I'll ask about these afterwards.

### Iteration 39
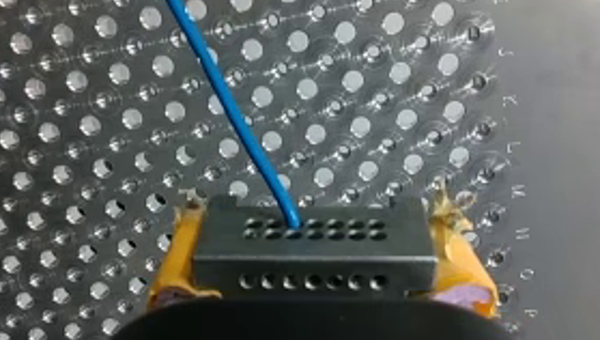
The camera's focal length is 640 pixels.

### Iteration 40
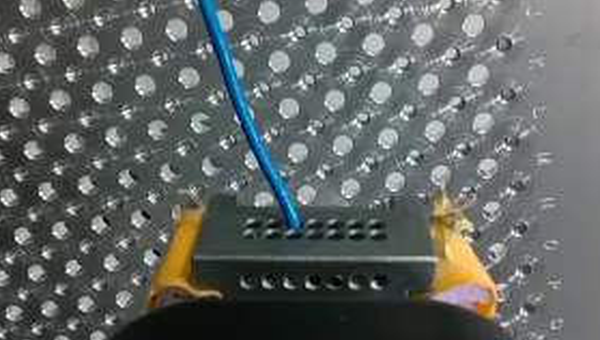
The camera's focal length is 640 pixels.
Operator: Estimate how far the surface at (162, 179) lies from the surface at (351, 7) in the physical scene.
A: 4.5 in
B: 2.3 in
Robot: A
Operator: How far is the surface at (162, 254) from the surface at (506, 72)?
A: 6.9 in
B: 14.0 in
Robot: A
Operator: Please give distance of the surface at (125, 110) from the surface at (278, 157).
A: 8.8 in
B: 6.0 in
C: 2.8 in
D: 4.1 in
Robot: C
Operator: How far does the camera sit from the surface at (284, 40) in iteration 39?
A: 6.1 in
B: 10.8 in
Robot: B
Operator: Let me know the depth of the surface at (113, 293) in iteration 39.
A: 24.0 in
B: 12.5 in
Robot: B
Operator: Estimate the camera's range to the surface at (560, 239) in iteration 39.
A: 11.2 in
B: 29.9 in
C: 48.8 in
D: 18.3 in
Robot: A
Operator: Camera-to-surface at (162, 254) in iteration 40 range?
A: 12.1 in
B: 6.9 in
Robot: A
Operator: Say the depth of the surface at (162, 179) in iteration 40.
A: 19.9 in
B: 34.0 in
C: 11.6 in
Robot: C
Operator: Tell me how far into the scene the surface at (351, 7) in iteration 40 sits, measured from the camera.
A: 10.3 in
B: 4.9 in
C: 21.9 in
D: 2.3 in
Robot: A
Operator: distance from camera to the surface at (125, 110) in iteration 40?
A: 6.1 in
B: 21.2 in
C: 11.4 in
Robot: C
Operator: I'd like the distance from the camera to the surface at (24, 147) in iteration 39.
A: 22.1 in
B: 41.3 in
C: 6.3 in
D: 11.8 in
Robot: D
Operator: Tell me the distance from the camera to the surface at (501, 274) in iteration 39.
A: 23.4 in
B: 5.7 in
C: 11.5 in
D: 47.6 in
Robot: C
